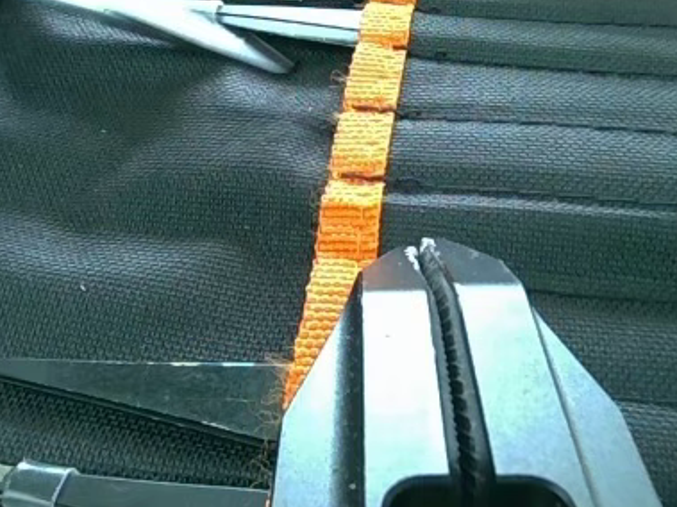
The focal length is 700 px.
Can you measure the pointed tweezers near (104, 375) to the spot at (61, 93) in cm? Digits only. 6.7
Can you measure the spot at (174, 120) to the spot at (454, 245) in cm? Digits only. 7.1
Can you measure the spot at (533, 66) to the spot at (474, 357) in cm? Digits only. 9.1
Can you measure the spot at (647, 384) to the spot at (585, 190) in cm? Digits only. 3.4
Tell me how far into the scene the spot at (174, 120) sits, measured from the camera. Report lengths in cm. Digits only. 13.7
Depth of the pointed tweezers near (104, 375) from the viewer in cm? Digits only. 10.8
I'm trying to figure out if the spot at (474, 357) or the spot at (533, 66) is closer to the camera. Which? spot at (474, 357)
